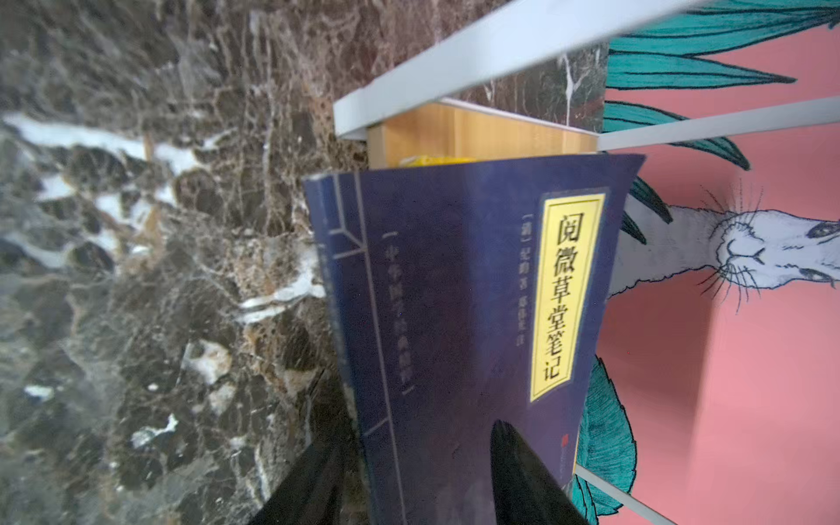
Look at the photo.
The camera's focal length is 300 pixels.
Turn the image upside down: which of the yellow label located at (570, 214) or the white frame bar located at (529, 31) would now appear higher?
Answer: The yellow label.
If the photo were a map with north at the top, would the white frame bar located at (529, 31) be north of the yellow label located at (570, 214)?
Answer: Yes.
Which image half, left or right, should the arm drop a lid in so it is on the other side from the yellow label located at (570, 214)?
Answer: Left.
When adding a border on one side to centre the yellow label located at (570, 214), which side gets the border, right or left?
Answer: Right.
